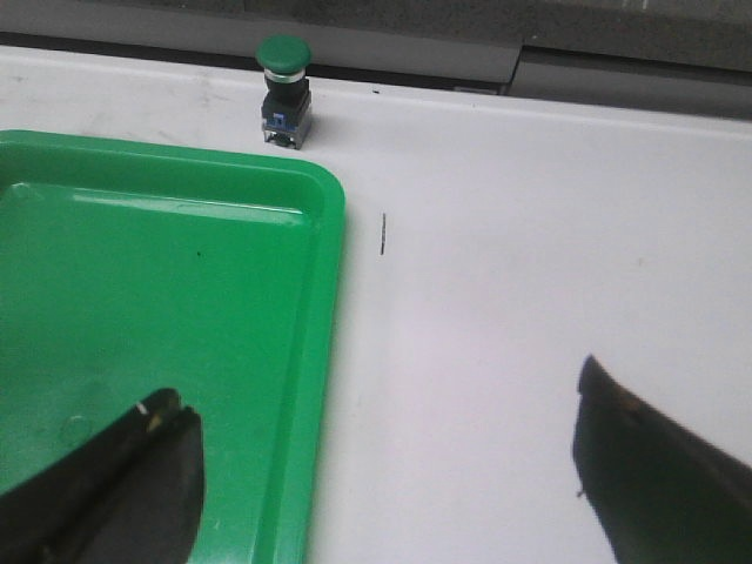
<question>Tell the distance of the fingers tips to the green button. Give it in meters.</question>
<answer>about 0.347 m</answer>
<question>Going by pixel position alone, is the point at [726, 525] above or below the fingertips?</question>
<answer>below</answer>
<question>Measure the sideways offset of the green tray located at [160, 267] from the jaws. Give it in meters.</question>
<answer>left 0.143 m</answer>
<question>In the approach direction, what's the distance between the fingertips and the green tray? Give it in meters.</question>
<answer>about 0.256 m</answer>
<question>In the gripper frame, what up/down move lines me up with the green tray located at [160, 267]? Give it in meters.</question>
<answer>down 0.062 m</answer>
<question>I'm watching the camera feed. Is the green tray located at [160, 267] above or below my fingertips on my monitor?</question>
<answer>above</answer>
